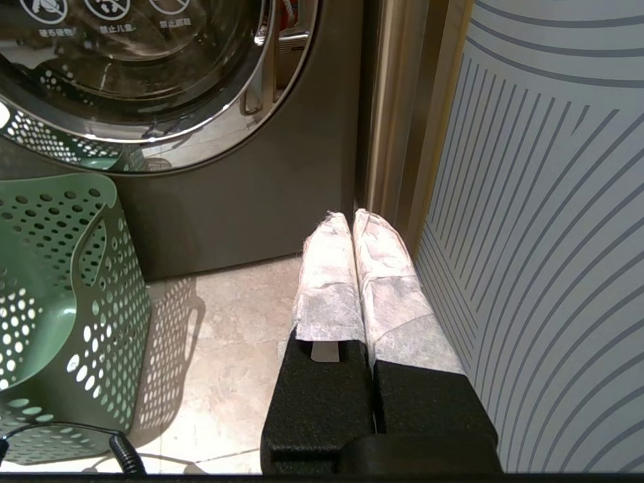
The striped panel at (589, 235) from the surface at (617, 299), distance? [inches] Number only.
Answer:
1.3
What's the range from the camera to the surface at (541, 120)? [inches] Number only.
Answer:
9.6
whats closer to the camera the striped panel at (589, 235) or the surface at (54, 176)
Answer:
striped panel at (589, 235)
Which is the more distant of the surface at (41, 329) and the surface at (626, 162)?
Answer:
surface at (41, 329)
Please identify which of the surface at (617, 299) and the surface at (147, 96) is nearest the camera.
Answer:
surface at (617, 299)
